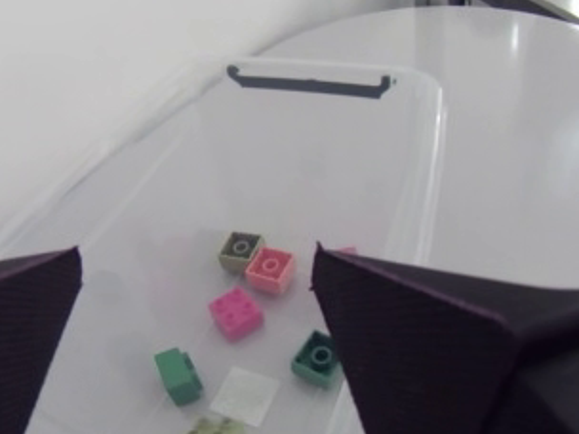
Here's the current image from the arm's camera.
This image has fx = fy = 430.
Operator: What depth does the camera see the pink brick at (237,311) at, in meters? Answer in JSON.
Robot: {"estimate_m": 0.330}
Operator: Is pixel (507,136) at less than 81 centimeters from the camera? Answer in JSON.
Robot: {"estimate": true}
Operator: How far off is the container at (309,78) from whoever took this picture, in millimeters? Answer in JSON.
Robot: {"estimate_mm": 293}
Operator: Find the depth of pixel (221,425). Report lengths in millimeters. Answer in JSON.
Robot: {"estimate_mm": 256}
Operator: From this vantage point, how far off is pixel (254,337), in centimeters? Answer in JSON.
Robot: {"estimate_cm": 33.4}
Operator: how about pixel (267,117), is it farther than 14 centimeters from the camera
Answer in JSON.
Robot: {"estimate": true}
